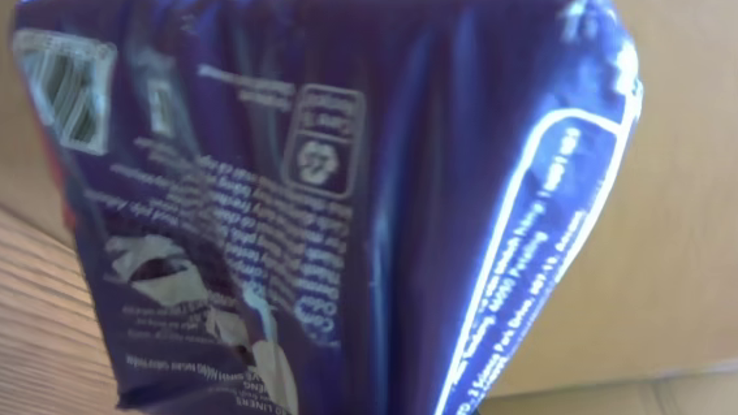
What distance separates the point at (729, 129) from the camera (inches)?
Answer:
approximately 10.7 inches
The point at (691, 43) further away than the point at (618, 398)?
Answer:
no
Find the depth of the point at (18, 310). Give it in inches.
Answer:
approximately 10.6 inches
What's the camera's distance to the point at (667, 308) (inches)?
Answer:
approximately 17.6 inches
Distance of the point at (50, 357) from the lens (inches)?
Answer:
approximately 10.9 inches
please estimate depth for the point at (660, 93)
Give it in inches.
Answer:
approximately 9.8 inches
